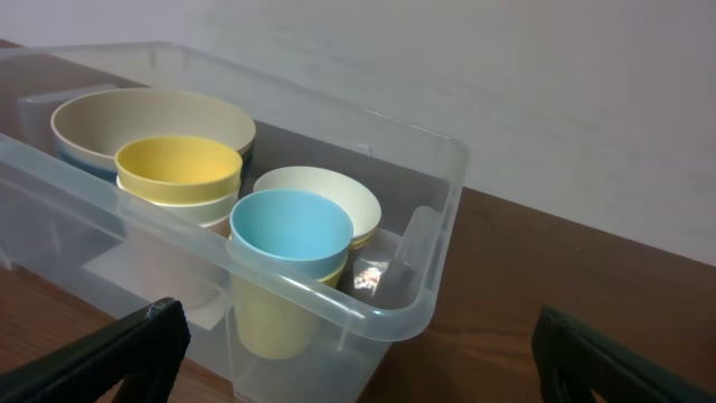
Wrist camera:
> Say how far the tool tip is from the yellow cup at [179, 168].
213 mm.
> Side of the blue cup at [290, 228] with respect to the end effector: left or right?
Left.
> Need depth of the blue cup at [290, 228] from the camera.
252 mm.
